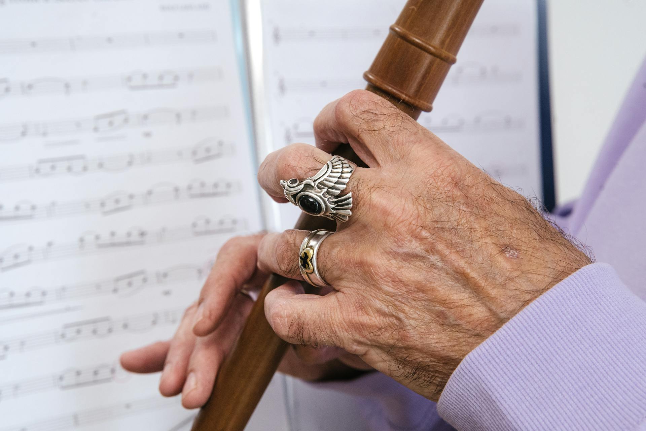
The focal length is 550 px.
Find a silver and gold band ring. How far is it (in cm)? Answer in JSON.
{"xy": [311, 257], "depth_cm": 23.1}
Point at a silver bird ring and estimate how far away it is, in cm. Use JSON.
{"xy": [323, 191], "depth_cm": 21.7}
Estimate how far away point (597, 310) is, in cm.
20.7
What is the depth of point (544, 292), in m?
0.210
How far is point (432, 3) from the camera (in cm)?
22.7
